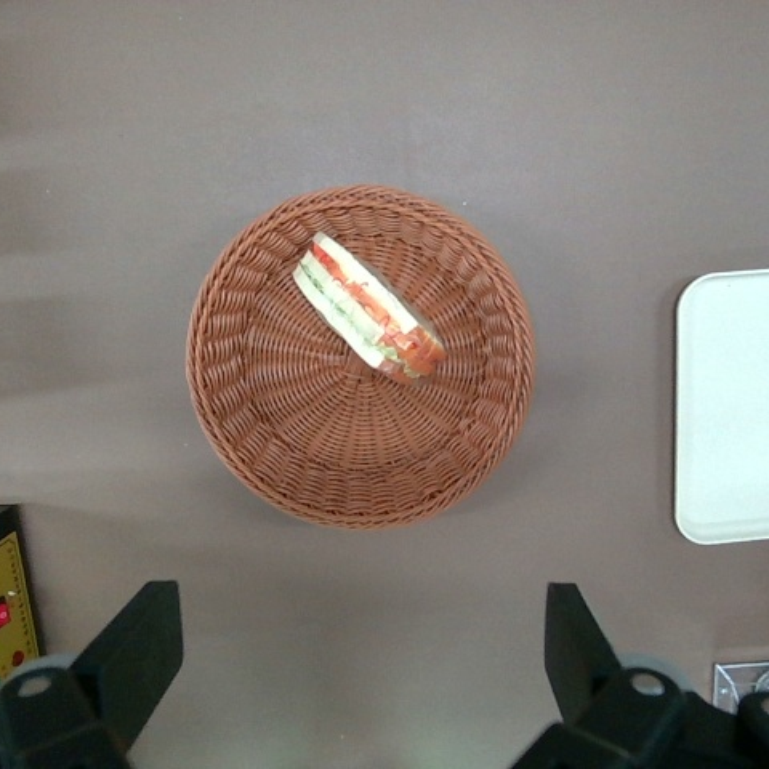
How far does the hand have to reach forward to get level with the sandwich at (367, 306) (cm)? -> 31.3 cm.
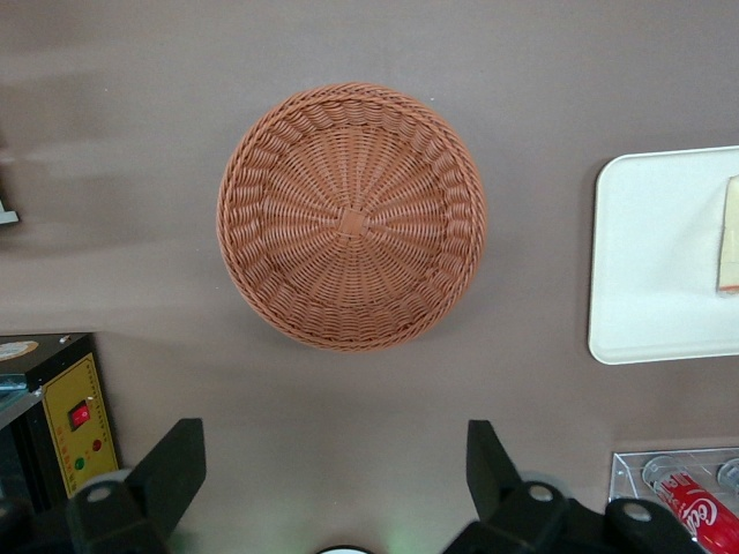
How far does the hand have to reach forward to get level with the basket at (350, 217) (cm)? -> 38.0 cm.
